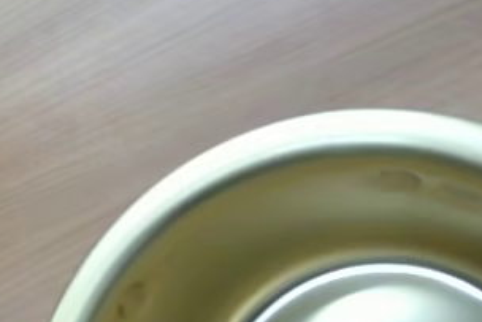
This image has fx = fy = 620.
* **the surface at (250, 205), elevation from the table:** 0.052 m.
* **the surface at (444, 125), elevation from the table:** 0.067 m.
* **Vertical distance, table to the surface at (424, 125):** 0.067 m.
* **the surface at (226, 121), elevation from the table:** 0.000 m.
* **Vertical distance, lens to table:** 0.204 m.
